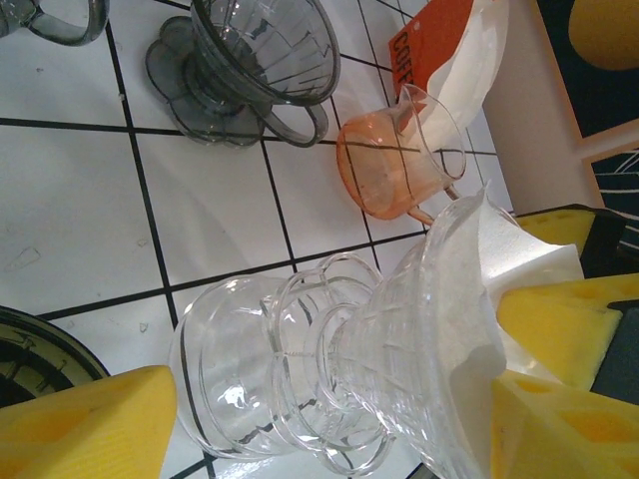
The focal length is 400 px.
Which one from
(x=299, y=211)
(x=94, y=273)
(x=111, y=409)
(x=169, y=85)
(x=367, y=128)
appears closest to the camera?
(x=111, y=409)

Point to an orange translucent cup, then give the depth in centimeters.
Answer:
(394, 165), 39.9 centimeters

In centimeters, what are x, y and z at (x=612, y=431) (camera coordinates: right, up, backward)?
(5.2, -3.3, -6.9)

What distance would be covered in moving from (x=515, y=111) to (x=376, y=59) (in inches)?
14.02

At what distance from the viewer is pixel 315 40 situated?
0.26 metres

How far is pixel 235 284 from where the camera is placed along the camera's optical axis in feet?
0.85

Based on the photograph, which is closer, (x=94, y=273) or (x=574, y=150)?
(x=94, y=273)

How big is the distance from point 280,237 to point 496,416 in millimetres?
230

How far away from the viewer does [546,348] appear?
0.14 meters

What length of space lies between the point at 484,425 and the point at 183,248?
7.91 inches

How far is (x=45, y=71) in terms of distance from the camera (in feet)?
0.70

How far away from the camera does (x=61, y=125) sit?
213 mm

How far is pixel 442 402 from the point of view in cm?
9.8

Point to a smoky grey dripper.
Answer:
(255,65)

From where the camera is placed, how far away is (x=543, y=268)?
0.15m

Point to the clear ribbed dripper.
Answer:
(329, 369)

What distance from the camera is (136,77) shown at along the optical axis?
24.9cm

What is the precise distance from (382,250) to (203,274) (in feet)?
0.62

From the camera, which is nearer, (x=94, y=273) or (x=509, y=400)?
(x=509, y=400)

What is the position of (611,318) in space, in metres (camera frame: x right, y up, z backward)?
(0.094, -0.025, -0.124)
